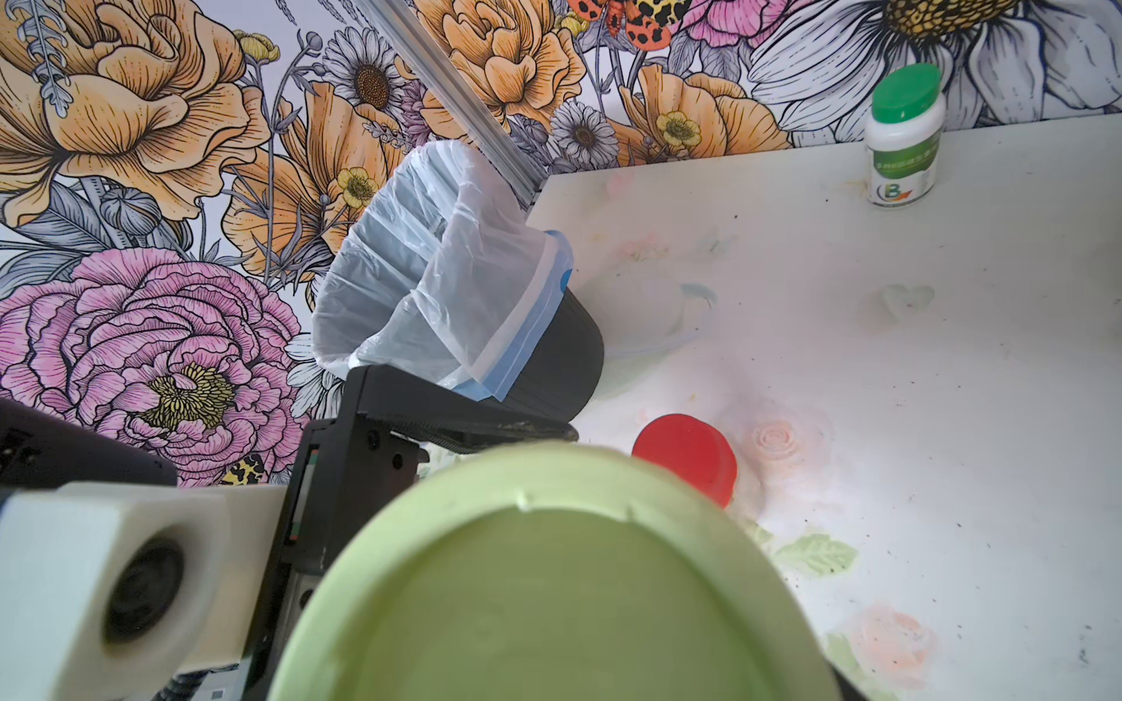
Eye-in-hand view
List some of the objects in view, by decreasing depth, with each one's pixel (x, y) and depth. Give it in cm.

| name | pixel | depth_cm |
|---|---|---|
| white pill bottle | [904, 124] | 31.3 |
| red plastic cup | [689, 447] | 27.8 |

